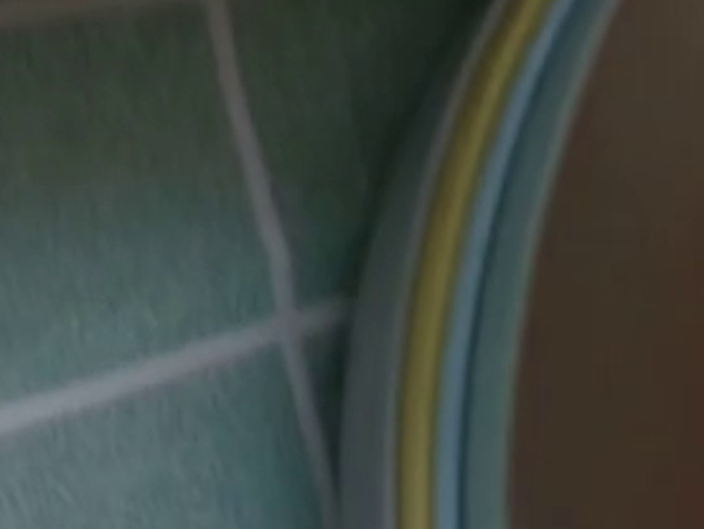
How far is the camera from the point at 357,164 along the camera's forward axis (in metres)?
0.20

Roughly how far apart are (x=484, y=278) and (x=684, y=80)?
0.03m

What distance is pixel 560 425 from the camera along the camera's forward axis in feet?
0.56

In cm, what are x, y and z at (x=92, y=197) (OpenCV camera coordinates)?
(-3.0, -0.8, 17.8)

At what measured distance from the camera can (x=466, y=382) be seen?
17.3cm

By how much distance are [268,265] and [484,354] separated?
0.03 metres

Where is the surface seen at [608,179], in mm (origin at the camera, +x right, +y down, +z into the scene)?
(29, -10, 173)

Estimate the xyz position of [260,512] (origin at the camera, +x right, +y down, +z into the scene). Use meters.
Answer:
(-0.011, 0.031, 0.190)

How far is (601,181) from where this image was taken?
173 mm

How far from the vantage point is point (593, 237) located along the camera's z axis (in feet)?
0.56

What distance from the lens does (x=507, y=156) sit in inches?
6.95

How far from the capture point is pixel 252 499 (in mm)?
189

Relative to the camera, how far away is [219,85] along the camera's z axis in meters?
0.19

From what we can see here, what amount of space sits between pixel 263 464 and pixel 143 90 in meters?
0.05

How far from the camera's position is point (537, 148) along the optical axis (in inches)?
6.89

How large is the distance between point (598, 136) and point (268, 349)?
0.05m
